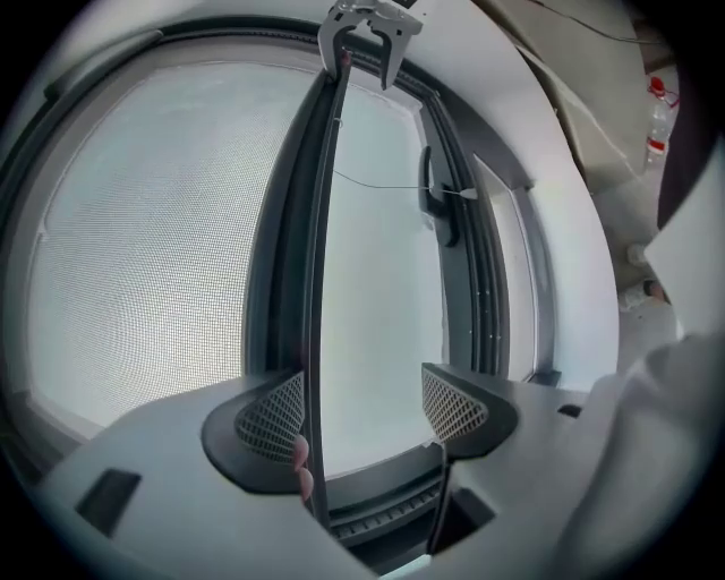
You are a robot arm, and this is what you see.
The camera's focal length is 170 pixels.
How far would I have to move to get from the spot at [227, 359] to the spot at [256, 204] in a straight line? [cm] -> Around 16.7 cm.
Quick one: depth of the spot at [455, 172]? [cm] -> Its depth is about 25.0 cm.
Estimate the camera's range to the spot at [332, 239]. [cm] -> Its depth is about 19.7 cm.
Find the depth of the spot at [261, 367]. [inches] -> Approximately 3.9 in.
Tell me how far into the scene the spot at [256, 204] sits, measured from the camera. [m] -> It's roughly 0.163 m from the lens.
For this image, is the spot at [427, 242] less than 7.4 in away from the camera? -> no
